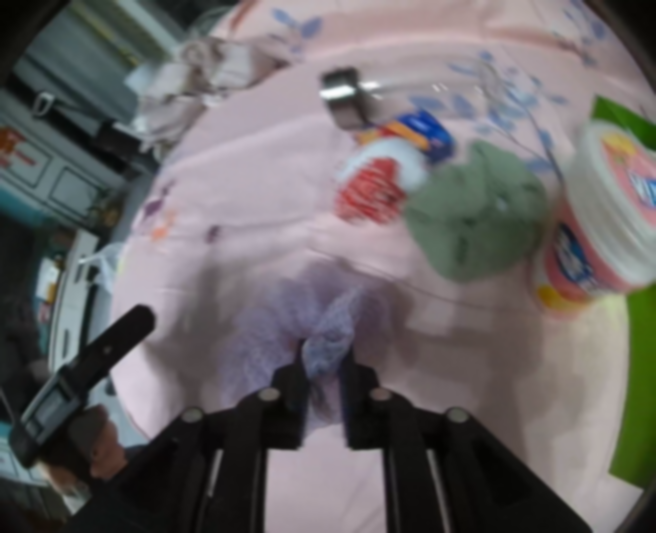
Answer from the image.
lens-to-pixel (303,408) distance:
7.6 cm
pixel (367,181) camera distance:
14.3 cm
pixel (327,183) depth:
21.5 cm
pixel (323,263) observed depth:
18.9 cm
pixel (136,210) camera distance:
144.5 cm
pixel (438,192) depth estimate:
12.6 cm
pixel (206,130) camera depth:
36.8 cm
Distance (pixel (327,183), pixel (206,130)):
32.9 cm
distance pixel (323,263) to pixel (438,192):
9.7 cm
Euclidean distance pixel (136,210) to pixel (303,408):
204.0 cm
